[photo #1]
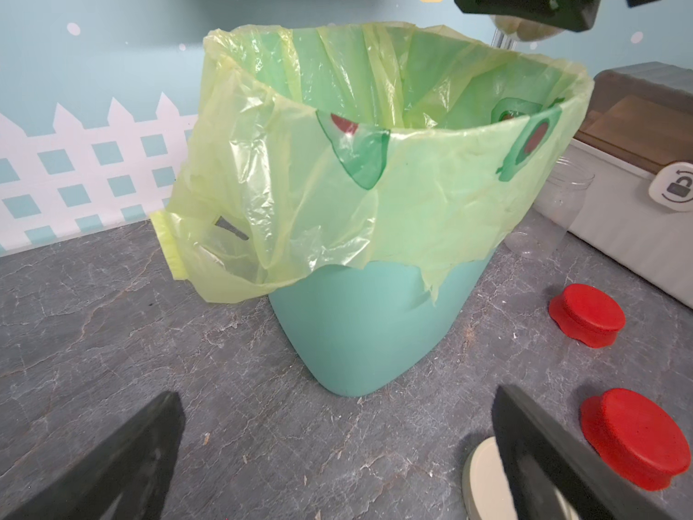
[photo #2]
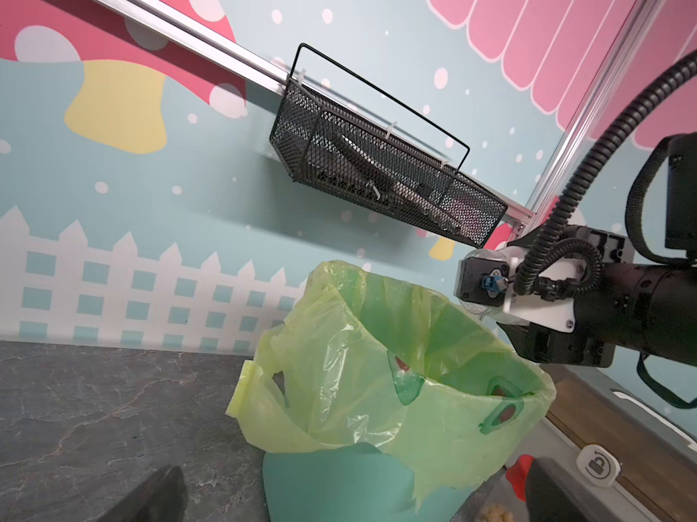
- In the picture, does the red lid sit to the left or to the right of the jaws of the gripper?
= right
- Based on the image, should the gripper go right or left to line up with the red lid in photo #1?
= right
